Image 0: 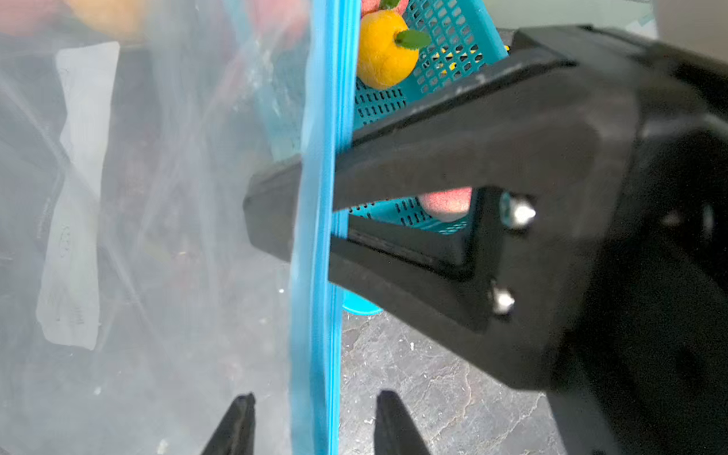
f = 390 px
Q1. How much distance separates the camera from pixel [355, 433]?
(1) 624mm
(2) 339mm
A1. (2) 339mm

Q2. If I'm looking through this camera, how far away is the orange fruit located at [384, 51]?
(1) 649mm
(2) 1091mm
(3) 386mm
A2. (3) 386mm

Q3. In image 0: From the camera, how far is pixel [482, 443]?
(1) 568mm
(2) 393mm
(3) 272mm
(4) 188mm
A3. (2) 393mm

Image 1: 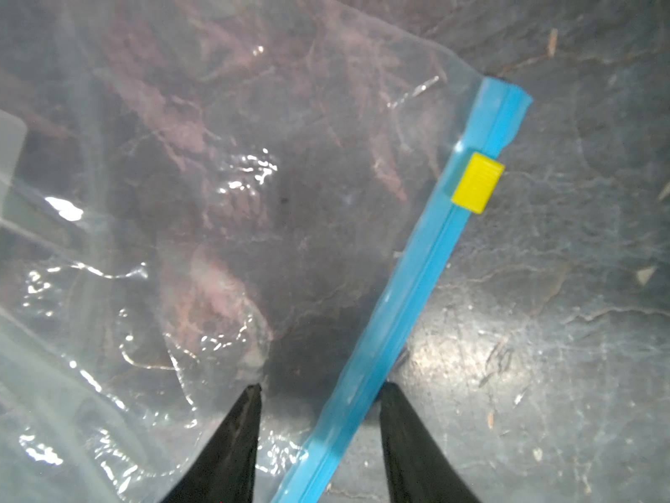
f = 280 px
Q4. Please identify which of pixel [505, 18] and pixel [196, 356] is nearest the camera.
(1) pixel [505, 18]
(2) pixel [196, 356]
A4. (1) pixel [505, 18]

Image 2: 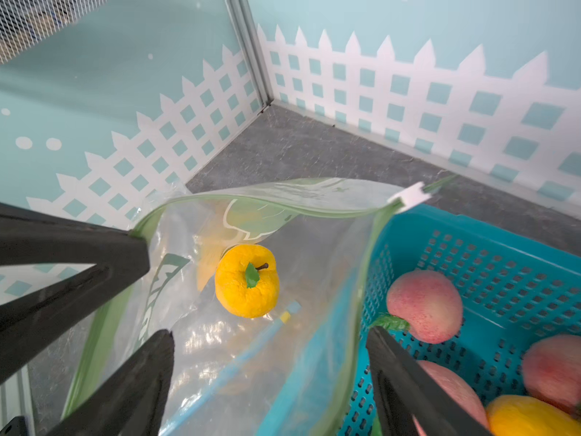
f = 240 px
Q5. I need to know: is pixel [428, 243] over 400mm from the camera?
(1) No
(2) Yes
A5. (1) No

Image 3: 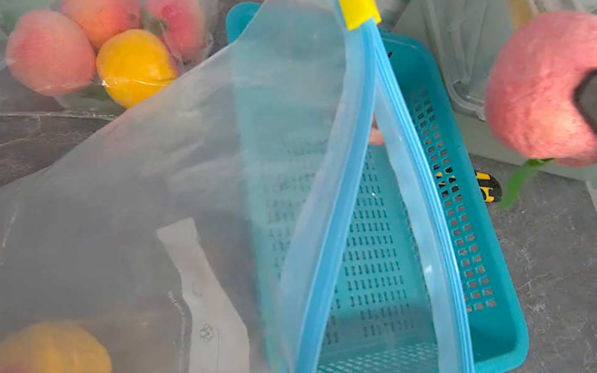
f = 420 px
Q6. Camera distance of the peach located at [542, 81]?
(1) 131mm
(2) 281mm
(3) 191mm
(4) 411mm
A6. (3) 191mm

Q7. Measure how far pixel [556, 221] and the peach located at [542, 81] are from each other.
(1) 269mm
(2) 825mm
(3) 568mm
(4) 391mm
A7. (3) 568mm

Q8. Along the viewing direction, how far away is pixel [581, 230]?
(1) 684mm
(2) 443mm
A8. (1) 684mm

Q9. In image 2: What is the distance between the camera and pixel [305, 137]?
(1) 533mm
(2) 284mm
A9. (1) 533mm

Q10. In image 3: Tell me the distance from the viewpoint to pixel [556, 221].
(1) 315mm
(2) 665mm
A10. (2) 665mm

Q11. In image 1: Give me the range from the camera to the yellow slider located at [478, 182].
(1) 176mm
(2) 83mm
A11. (2) 83mm

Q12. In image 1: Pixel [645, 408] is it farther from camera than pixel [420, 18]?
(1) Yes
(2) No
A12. (1) Yes

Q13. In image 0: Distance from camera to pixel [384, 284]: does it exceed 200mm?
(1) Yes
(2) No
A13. (2) No

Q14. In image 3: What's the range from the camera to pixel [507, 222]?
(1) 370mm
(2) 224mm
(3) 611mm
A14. (3) 611mm

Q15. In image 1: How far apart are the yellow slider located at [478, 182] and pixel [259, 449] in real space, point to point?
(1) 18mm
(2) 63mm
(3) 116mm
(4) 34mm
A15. (3) 116mm

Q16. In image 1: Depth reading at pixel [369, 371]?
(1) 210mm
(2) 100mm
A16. (2) 100mm

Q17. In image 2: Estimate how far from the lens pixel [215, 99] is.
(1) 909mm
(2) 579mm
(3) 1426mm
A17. (2) 579mm

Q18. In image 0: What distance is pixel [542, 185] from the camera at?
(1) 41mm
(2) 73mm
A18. (2) 73mm

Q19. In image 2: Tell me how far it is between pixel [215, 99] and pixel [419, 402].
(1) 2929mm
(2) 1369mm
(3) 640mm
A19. (3) 640mm

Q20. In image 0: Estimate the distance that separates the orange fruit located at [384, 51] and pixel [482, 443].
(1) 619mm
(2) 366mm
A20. (2) 366mm

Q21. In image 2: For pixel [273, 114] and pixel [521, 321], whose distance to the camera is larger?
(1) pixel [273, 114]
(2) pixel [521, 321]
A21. (1) pixel [273, 114]

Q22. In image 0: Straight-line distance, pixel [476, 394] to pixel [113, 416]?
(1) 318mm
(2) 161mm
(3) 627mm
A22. (1) 318mm

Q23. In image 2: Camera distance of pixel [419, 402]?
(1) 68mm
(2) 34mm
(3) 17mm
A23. (1) 68mm

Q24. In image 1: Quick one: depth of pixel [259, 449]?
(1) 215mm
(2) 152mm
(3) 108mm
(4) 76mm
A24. (3) 108mm

